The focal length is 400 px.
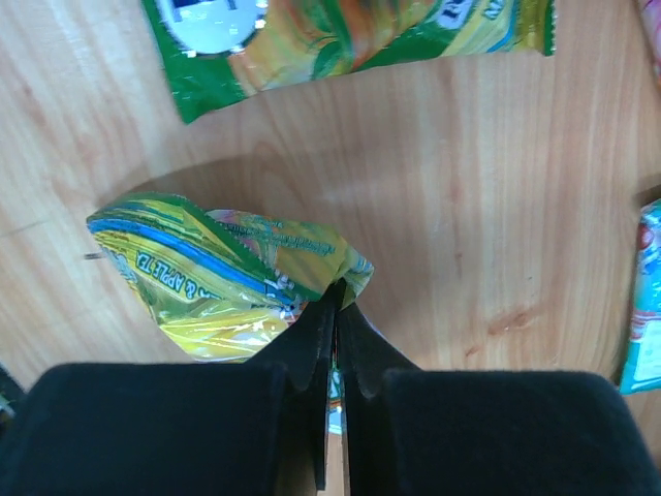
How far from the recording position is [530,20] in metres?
0.15

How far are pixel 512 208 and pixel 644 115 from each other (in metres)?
0.07

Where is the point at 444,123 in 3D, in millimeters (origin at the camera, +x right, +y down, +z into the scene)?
(49, -58, 182)

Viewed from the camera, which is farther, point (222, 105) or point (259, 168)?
point (259, 168)

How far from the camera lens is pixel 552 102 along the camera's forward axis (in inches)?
7.24

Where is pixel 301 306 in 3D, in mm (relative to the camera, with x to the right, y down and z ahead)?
(-11, 17, 129)

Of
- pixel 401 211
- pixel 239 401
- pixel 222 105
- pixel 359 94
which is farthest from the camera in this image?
pixel 401 211

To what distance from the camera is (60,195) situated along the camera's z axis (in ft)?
0.57

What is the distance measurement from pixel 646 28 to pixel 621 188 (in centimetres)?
7.7

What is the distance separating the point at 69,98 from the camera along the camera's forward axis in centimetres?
15.5

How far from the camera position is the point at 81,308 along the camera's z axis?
202 millimetres

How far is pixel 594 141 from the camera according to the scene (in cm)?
19.7

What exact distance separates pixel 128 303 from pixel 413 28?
18.1 cm

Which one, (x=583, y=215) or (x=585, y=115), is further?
(x=583, y=215)

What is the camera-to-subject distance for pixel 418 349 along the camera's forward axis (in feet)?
0.82

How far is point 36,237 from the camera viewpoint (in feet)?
0.59

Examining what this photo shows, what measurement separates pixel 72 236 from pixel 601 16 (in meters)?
0.25

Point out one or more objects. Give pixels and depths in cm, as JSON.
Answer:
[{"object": "green-yellow packet", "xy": [207, 279], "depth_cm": 13.9}]
